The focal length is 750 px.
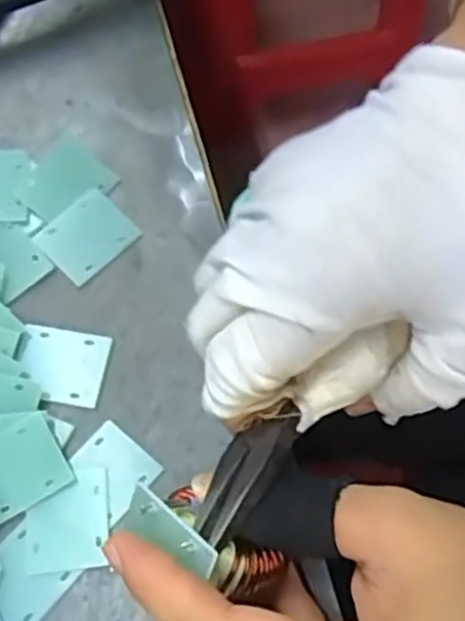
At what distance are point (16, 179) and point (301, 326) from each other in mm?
173

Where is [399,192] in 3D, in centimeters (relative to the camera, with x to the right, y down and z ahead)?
(4.3, -3.0, 19.2)

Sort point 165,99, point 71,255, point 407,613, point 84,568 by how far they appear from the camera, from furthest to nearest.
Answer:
point 165,99 > point 71,255 > point 84,568 > point 407,613

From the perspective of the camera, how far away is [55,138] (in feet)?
1.086

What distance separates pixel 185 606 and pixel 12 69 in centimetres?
26.6

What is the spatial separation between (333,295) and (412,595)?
0.263 ft

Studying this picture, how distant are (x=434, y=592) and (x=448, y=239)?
0.091 meters

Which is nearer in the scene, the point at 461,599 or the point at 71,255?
the point at 461,599

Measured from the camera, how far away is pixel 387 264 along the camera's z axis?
0.628 feet

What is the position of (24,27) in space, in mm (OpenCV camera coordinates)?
(-99, -135, 370)

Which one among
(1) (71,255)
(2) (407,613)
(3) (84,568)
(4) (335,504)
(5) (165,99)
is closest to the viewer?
(2) (407,613)

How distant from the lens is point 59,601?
253mm

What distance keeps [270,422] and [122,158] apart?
161mm

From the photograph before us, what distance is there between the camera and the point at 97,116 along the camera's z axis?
337mm

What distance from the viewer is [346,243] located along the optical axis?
0.192 meters

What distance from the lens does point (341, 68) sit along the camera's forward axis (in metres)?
1.162

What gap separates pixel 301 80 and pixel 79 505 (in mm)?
1000

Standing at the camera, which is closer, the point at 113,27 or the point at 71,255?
the point at 71,255

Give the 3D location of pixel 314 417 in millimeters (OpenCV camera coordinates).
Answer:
(24, 32, 219)

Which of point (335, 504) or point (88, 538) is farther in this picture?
point (88, 538)

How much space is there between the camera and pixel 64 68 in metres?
0.351

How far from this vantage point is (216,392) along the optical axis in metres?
0.213

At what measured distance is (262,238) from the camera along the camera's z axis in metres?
0.213
